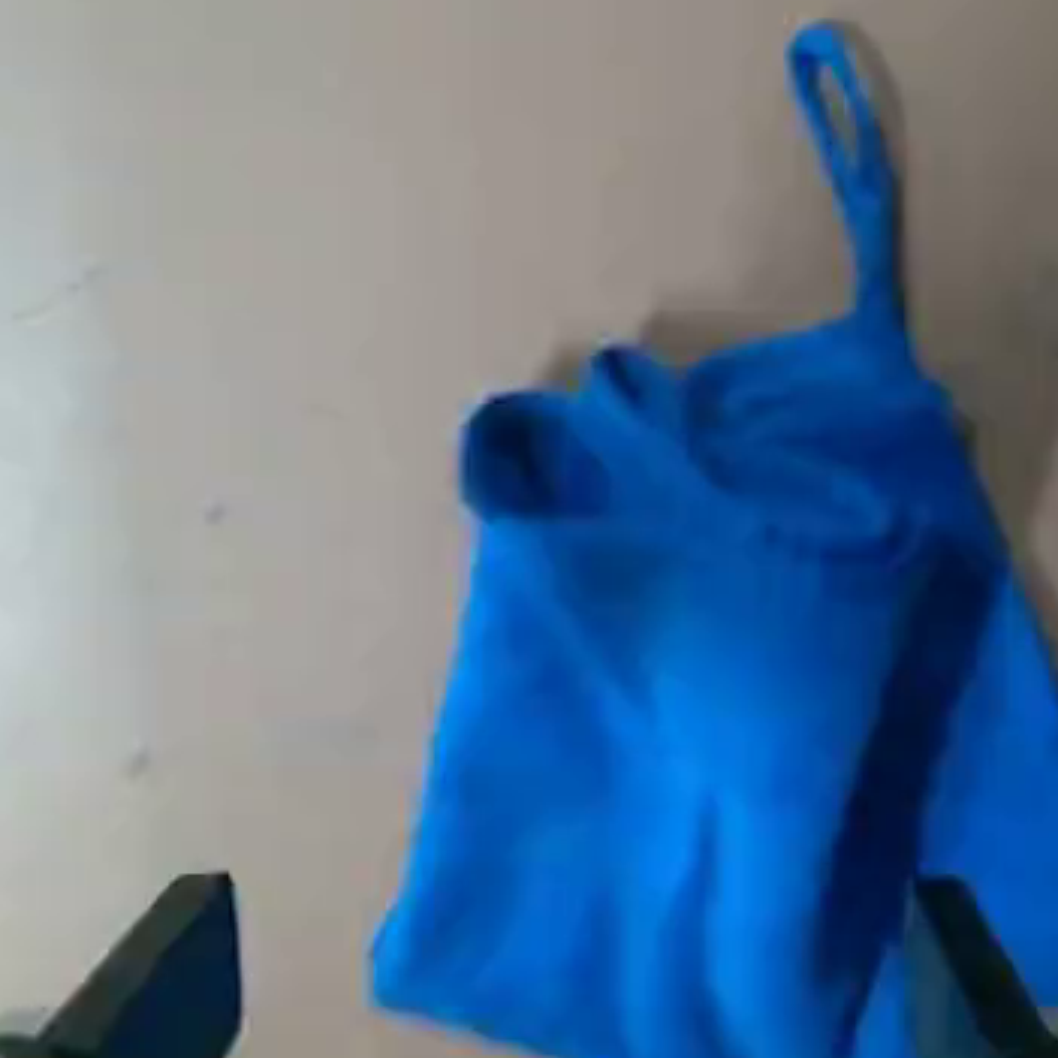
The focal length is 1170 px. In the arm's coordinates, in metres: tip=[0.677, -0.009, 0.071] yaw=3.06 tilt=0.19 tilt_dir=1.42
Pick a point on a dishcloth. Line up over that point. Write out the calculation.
Dishcloth: at (727, 749)
Going straight down, the gripper lands at: (598, 703)
Error right in the image: about 0.022 m
Error up in the image: about -0.005 m
Image right, in the arm's axes = (cos(yaw), sin(yaw)) = (cos(3.06), sin(3.06)) = (-0.997, 0.082)
Image up, in the arm's axes = (-sin(yaw), cos(yaw)) = (-0.082, -0.997)
Move = error right * image right + error up * image up = 0.022 * (-0.997, 0.082) + (-0.005) * (-0.082, -0.997) = (-0.022, 0.007) m
Goal = tip + move = (0.677, -0.009) + (-0.022, 0.007) = (0.655, -0.002) m
Length of the move = sqrt((-0.022)^2 + 0.007^2) = 0.023 m
Already lined up (within 0.02 m)? 0.023 >= 0.02, so no
